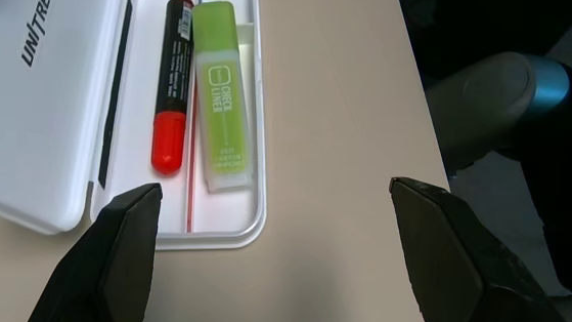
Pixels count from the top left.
To grasp the light-green flat stick at (221, 96), the gripper must open about 25 mm.
The straight-line distance between the light-green flat stick at (221, 96) and the red marker at (171, 86) is 30 mm.
The distance from the camera to the light-green flat stick at (221, 96) comes out to 224 mm.
Seen from the camera, the red marker at (171, 86) lies at a depth of 229 mm.
